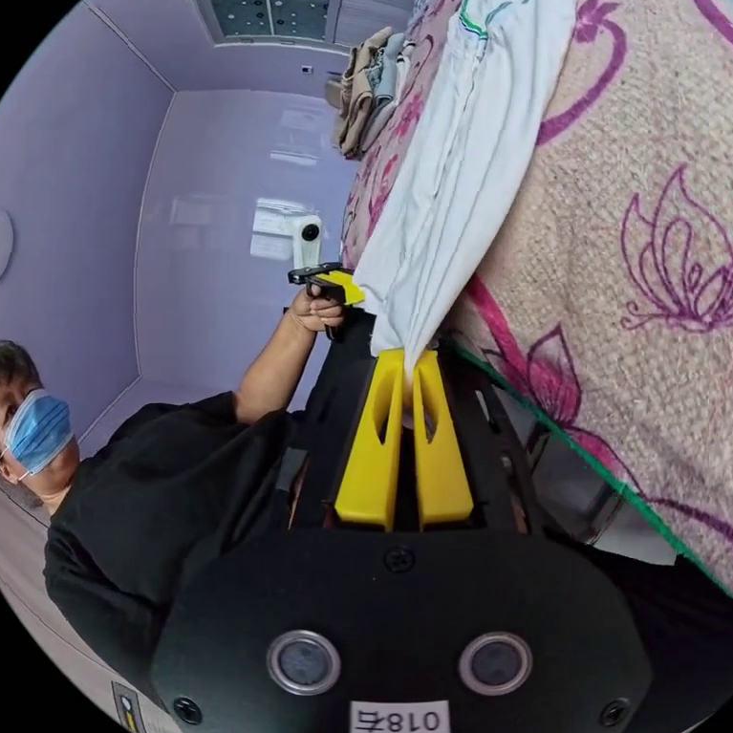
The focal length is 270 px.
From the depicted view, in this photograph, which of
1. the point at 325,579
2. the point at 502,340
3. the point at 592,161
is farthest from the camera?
the point at 502,340

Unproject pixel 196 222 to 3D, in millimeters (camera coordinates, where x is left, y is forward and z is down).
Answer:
(1781, 2243, -1415)

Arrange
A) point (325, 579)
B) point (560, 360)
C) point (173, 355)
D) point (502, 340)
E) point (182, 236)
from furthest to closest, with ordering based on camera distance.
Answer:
point (173, 355), point (182, 236), point (502, 340), point (560, 360), point (325, 579)

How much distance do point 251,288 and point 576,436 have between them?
9.592 feet

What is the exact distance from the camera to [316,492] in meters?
0.066

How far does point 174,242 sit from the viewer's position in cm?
228.0

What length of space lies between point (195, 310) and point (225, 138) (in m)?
1.802

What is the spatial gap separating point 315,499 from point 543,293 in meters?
0.140

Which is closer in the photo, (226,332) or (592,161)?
(592,161)

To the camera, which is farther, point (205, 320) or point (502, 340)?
point (205, 320)

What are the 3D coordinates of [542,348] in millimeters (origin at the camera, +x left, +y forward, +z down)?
(-98, 130, -10)

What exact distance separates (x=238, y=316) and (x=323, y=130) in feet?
6.840

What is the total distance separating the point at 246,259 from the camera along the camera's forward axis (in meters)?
2.477

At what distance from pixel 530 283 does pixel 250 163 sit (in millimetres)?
3023

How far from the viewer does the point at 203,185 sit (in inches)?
82.76

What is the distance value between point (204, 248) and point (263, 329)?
105.2cm

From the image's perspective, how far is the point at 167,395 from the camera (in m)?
2.905

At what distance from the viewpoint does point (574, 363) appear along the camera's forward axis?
10.9 centimetres

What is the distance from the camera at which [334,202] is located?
236.4cm

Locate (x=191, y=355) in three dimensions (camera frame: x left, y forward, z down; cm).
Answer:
(201.1, 277.8, -9.9)

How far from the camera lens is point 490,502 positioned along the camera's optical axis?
0.191 ft

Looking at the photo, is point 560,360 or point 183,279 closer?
point 560,360

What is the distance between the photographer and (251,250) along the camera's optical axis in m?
2.454
